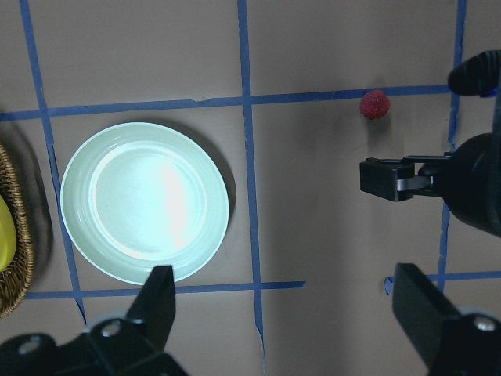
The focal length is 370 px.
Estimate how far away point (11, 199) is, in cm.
43.5
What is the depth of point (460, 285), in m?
0.477
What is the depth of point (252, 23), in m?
0.401
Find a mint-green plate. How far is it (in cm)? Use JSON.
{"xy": [145, 195], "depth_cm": 44.6}
